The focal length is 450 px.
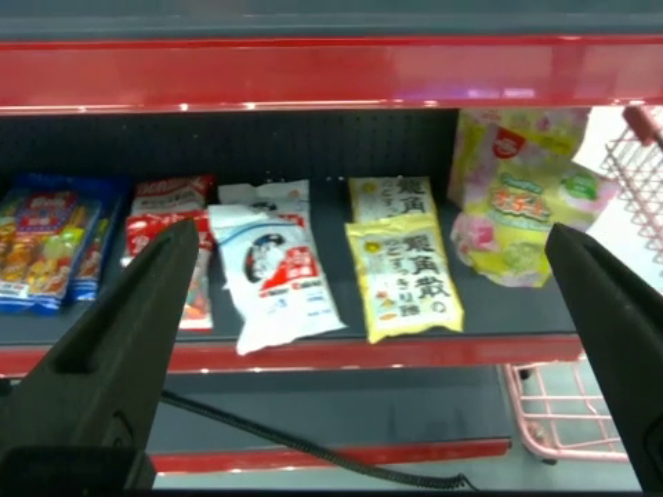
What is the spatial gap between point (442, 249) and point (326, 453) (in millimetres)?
412

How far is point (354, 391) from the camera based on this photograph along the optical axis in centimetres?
84.0

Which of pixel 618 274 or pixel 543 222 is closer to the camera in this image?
pixel 618 274

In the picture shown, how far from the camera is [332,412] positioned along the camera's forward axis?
0.818 m

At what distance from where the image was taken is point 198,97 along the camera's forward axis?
0.272 meters

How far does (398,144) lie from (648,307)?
0.567m

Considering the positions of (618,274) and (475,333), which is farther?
(475,333)

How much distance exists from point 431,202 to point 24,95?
1.563ft

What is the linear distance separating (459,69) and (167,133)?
47.6 centimetres

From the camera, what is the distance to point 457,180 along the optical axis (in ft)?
2.002

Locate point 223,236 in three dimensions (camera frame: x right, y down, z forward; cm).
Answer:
(-13.0, -1.4, 55.2)

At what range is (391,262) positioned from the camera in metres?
0.560

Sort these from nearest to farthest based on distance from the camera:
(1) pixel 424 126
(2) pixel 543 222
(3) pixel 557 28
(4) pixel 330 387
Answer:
1. (3) pixel 557 28
2. (2) pixel 543 222
3. (1) pixel 424 126
4. (4) pixel 330 387

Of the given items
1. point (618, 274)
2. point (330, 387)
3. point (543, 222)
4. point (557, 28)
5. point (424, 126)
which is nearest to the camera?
point (618, 274)

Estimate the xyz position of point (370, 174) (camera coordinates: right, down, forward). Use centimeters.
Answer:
(5.8, -10.9, 67.1)

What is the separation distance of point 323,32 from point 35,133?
552 millimetres

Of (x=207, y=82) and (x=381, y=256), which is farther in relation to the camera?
(x=381, y=256)

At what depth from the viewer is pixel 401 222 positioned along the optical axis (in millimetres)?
603

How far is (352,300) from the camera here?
550mm

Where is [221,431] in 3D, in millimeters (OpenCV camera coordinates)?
(-195, 326, 810)

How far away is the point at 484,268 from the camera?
0.550 metres

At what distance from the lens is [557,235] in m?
0.119

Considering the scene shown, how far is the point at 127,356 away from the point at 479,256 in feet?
1.679
